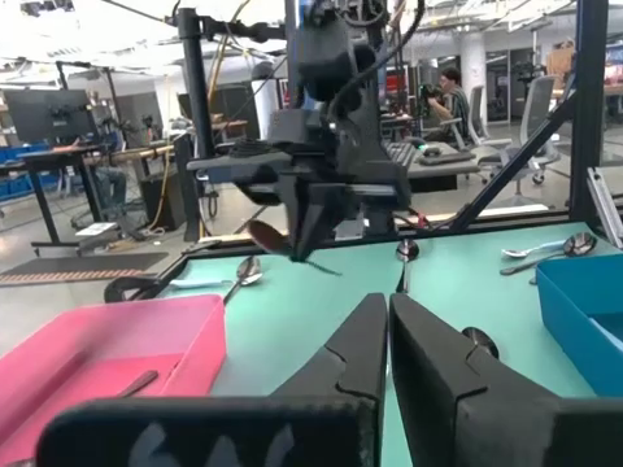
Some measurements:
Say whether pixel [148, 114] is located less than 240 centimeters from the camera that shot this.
No
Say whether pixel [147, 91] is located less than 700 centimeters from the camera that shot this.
Yes
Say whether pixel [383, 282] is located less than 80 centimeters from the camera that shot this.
Yes
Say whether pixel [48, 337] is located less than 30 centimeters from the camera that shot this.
No
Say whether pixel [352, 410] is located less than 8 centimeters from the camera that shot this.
Yes
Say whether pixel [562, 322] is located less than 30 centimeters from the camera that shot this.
No
